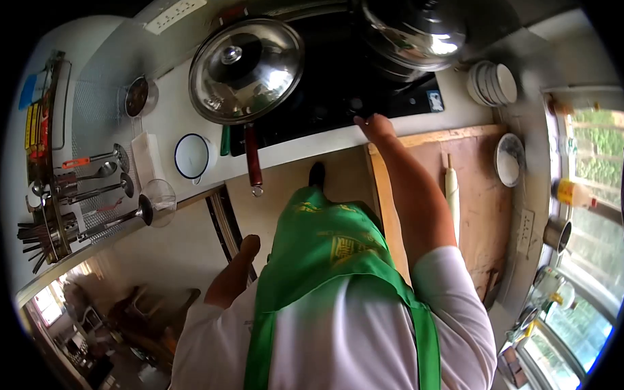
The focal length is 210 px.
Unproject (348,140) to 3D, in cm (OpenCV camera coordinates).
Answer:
(11.5, -17.4, 64.5)

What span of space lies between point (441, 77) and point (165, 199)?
1146mm

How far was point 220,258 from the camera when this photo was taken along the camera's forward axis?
1622 mm

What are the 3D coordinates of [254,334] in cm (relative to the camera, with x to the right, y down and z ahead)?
(-6.7, 15.7, 19.2)

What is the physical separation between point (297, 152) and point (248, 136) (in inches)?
8.28

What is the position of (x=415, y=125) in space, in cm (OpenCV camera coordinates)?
(34.2, -23.2, 60.9)

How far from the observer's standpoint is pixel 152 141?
655mm

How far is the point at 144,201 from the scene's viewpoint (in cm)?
53.8

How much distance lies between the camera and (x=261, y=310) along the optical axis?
0.223 metres

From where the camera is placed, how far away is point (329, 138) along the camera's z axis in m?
0.657

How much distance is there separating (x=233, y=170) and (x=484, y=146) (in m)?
0.920

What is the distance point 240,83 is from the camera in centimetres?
48.7

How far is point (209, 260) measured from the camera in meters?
1.648

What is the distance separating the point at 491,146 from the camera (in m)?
0.541

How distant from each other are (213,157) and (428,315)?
72.2 cm

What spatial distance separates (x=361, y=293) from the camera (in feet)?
0.789
